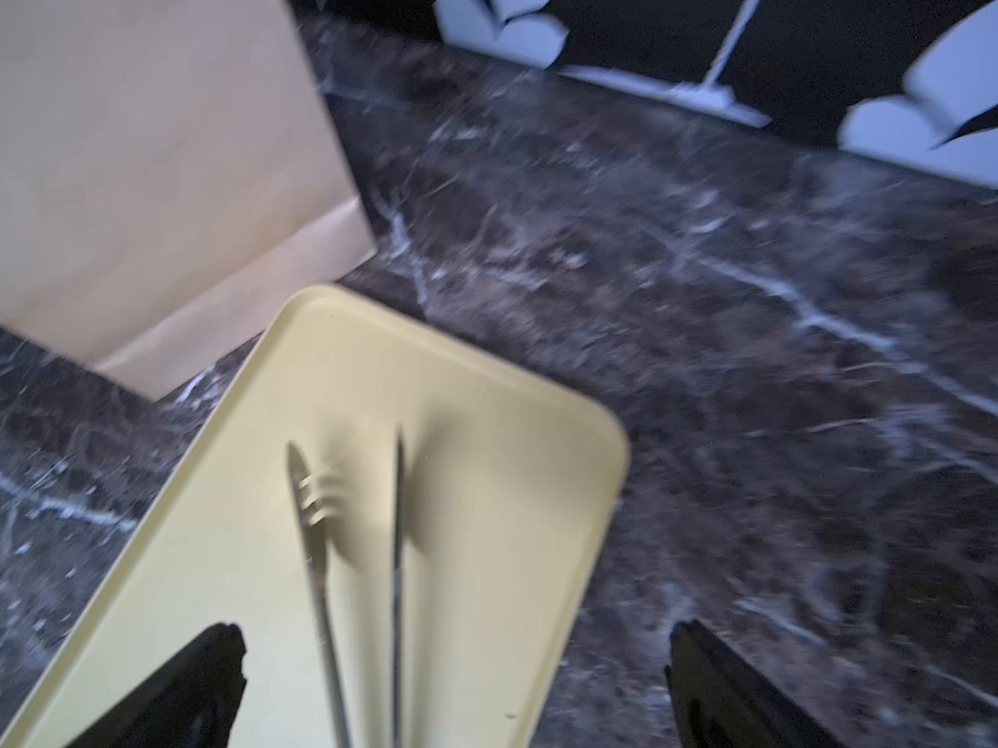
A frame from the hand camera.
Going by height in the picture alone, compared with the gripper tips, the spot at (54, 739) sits lower.
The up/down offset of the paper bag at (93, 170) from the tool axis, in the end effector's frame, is 8.5 centimetres up.
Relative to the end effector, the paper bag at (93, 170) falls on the left.
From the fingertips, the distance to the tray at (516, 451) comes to 20.2 centimetres.
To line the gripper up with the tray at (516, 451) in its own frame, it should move 4.4 centimetres right and 7.5 centimetres down.
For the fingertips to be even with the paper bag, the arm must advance 16.2 centimetres.
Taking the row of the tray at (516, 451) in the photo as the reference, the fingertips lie below it.
